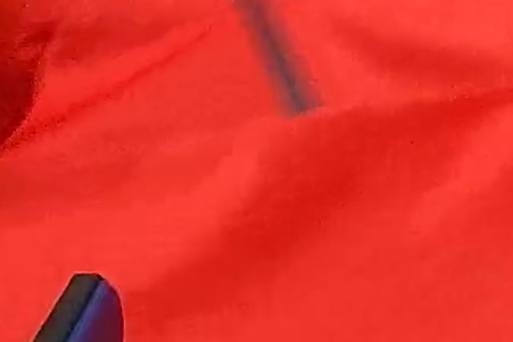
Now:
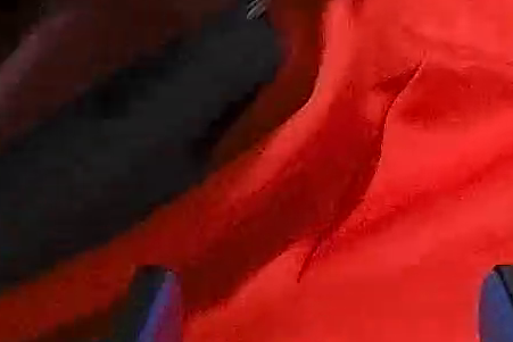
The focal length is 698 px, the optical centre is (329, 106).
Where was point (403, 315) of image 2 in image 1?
[36, 195]
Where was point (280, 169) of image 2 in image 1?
out of view
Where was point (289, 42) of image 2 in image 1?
out of view
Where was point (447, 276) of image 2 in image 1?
[68, 167]
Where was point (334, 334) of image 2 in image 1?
out of view
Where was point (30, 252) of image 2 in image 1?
out of view
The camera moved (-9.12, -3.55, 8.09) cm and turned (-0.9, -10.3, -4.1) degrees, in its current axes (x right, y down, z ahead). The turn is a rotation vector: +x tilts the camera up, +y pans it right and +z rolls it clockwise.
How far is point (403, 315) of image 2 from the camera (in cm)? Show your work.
Same point in image 1: (36, 195)
Lens distortion: too large to triangulate
Depth ≈ 19.3 cm
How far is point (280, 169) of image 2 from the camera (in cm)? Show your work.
Same point in image 1: out of view, so can't triangulate
Depth ≈ 17.5 cm
